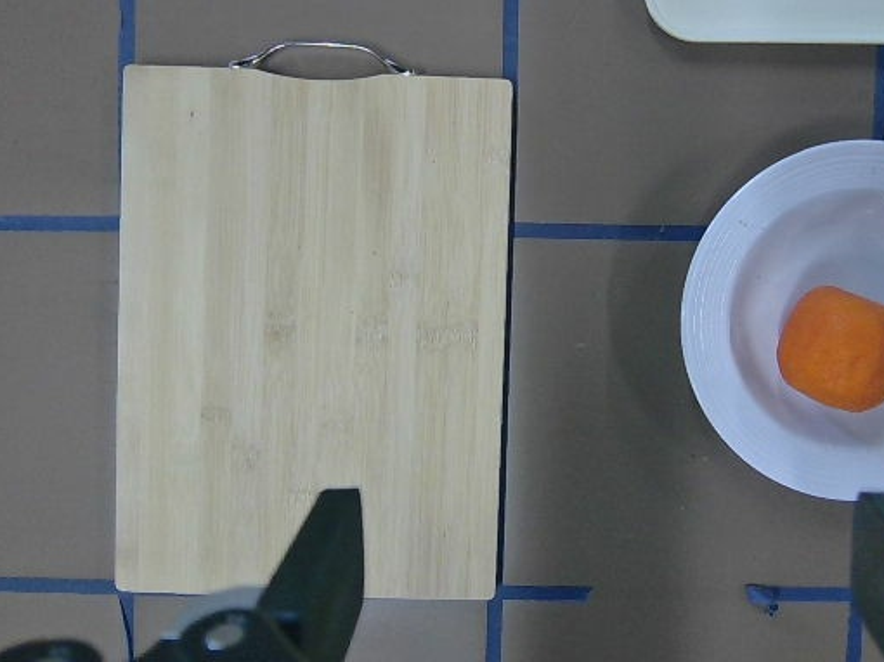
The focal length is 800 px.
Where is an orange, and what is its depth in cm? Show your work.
Position in the image: (845, 342)
Endpoints: (823, 403), (863, 298)
Size in pixels = √((863 - 823)² + (403 - 298)²) = 112 px
Physical size ≈ 6.6 cm
Distance = focal length · physical size / size in pixels = 800 · 6.6 / 112 = 47.1 cm
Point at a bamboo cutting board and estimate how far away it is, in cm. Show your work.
Position in the image: (314, 233)
Endpoints: (120, 327), (503, 340)
Size in pixels = √((503 - 120)² + (340 - 327)²) = 383 px
Physical size ≈ 24.1 cm
Distance = focal length · physical size / size in pixels = 800 · 24.1 / 383 = 50.3 cm
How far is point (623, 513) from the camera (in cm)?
53.1
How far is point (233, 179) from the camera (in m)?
0.51
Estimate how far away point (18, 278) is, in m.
0.52
